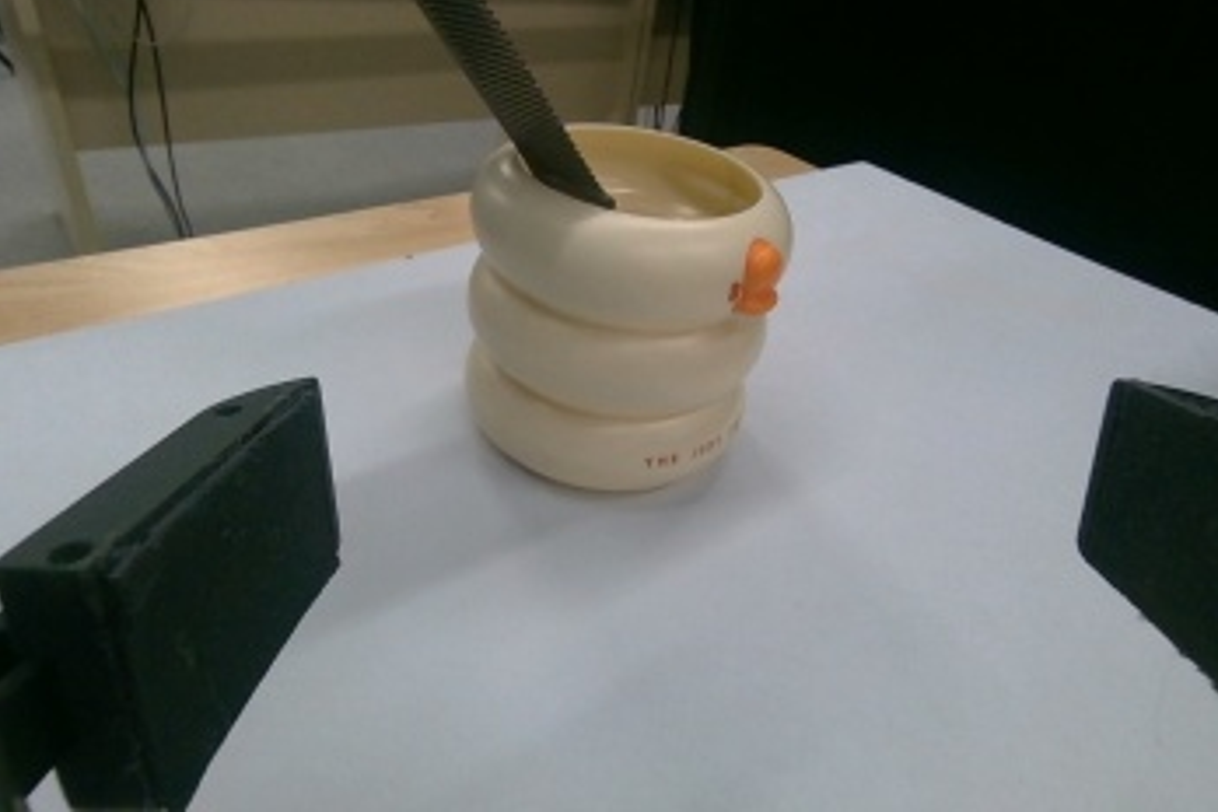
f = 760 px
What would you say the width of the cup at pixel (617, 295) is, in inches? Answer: approx. 3.7 inches
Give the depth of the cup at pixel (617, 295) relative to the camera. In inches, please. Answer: approx. 8.3 inches
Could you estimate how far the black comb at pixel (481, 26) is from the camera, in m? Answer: approx. 0.186 meters
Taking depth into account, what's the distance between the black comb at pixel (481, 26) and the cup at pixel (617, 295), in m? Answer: approx. 0.076 meters
